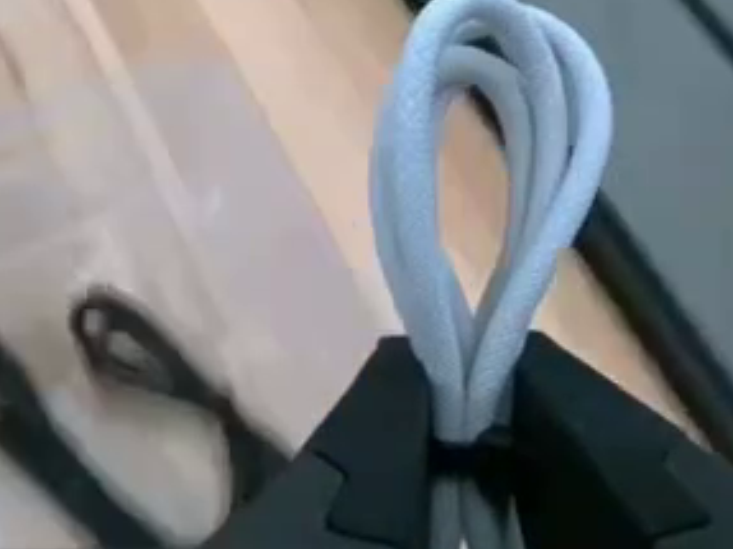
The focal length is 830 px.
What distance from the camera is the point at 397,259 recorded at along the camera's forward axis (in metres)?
0.092

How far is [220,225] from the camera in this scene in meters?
0.357

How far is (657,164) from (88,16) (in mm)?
1303

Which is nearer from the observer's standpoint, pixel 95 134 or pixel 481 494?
pixel 481 494

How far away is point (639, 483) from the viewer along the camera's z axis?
6.8cm

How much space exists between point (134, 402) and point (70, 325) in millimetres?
40

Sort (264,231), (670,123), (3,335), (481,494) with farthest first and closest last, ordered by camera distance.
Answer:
(670,123) > (264,231) > (3,335) > (481,494)

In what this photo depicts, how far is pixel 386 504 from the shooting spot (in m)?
0.065

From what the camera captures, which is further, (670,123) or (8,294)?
(670,123)

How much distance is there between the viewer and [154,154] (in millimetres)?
364

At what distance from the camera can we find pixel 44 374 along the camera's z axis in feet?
1.029

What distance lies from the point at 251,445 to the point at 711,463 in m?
0.262

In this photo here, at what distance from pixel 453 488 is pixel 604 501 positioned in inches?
1.10

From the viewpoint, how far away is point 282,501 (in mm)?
65

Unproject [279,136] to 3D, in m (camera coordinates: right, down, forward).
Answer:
(-0.040, -0.064, 0.383)

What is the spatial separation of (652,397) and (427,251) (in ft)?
0.990

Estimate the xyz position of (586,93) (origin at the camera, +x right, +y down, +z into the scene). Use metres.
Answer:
(0.027, -0.023, 0.101)

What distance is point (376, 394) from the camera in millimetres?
87

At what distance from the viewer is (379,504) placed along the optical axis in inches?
2.55

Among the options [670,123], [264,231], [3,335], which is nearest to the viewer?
[3,335]

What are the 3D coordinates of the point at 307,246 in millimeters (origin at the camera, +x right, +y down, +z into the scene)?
(-25, -13, 361)

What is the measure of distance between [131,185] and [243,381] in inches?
3.93

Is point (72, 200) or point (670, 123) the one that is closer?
point (72, 200)
